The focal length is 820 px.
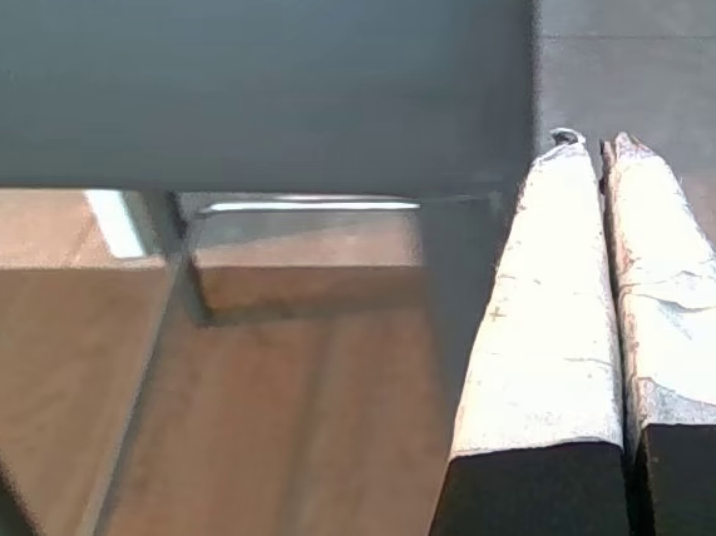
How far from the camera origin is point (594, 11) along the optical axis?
148.6cm

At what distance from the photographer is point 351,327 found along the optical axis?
99.7 cm

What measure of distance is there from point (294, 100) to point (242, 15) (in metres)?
0.038

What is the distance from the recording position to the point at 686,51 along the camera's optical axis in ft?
4.436

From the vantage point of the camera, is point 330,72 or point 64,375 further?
point 64,375

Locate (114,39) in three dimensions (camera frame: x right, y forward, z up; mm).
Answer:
(-85, 311, 83)

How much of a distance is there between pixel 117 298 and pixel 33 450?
0.700ft

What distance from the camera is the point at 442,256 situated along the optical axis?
365 mm

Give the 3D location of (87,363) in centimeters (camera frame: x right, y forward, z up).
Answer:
(-29.8, 101.5, -10.6)

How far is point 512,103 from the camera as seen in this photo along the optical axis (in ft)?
1.040

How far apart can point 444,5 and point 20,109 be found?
0.563 ft

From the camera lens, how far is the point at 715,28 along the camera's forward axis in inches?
55.06

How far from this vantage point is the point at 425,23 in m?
0.284

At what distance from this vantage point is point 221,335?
1.017 metres

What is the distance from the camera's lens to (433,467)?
2.800 feet

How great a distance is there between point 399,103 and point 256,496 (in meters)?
0.632

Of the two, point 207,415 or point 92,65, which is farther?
point 207,415

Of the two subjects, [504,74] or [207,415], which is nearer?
[504,74]

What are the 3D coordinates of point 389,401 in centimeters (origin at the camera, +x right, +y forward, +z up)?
(3.9, 91.6, -14.4)

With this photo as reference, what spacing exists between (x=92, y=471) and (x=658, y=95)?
96.6cm

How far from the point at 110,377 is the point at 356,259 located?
31.3 centimetres
